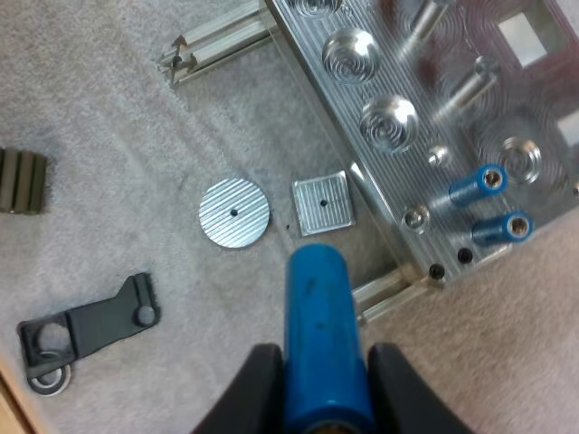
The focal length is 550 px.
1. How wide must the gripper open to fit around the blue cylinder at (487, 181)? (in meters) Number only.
0.016
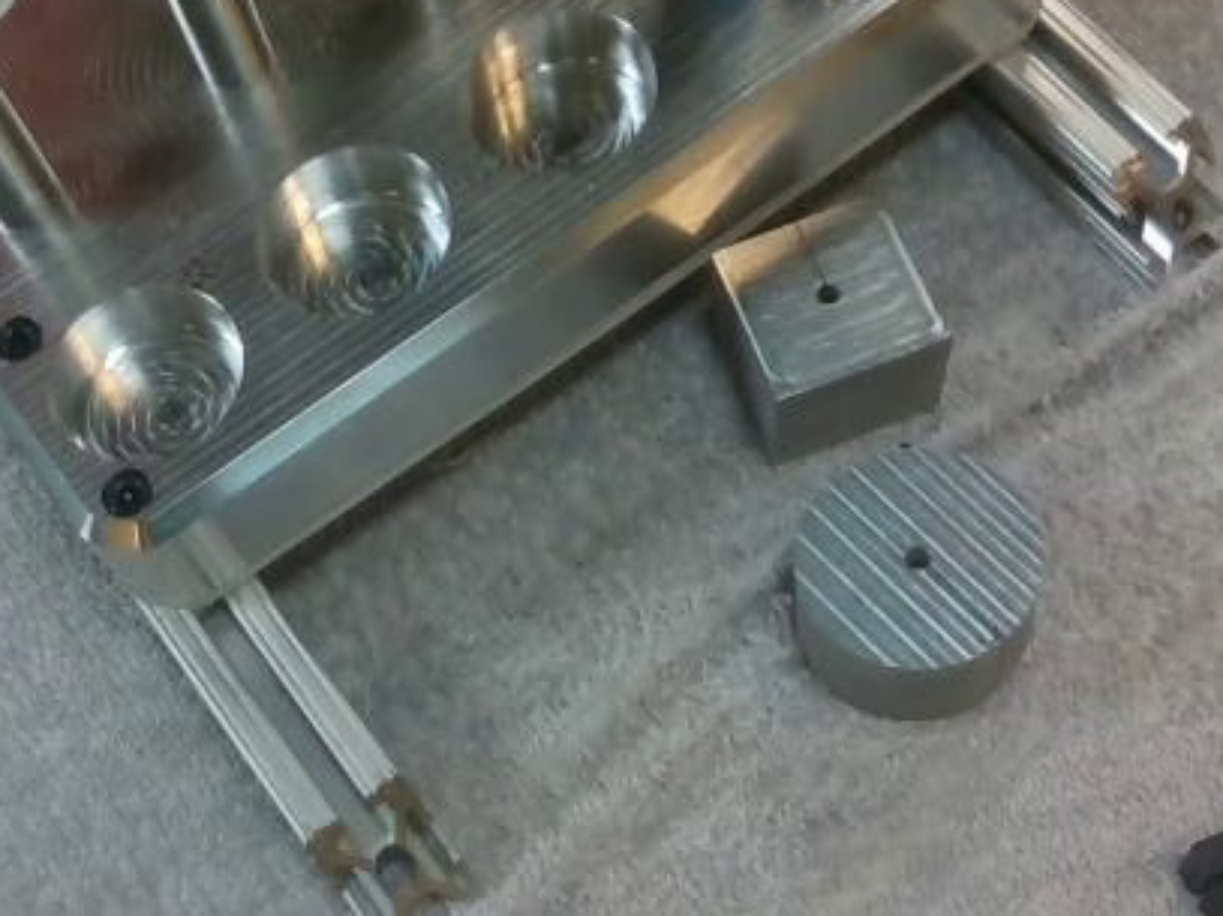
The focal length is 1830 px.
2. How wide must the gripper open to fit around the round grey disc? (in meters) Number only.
0.047
